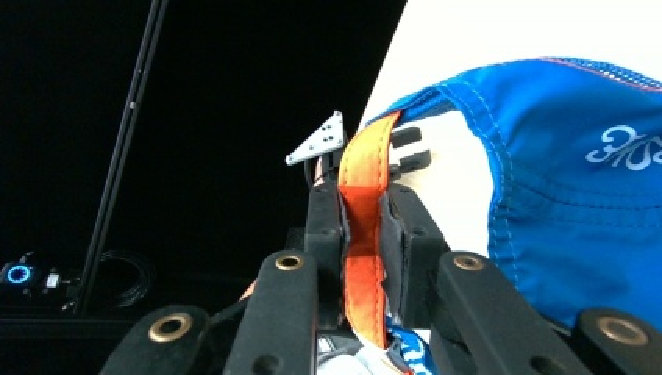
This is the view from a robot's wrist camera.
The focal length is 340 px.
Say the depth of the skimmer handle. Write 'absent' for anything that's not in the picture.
absent

